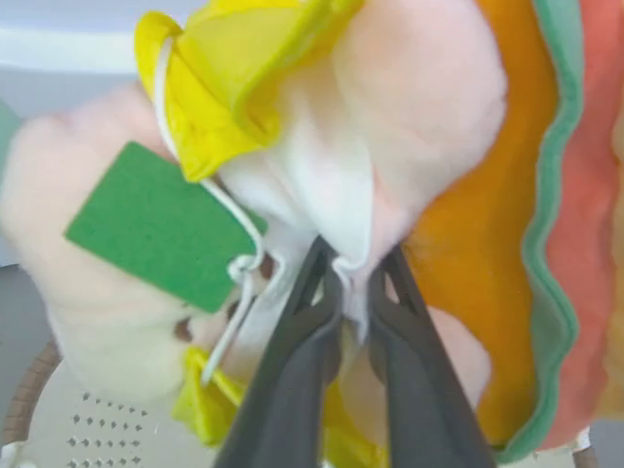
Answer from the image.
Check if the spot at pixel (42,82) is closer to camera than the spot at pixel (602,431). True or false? true
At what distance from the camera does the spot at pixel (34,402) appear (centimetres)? about 28.2 cm
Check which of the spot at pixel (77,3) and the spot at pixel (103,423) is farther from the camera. the spot at pixel (103,423)
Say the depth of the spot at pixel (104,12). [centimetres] about 25.4 cm
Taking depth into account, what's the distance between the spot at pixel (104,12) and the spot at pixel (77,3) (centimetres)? about 1.3 cm
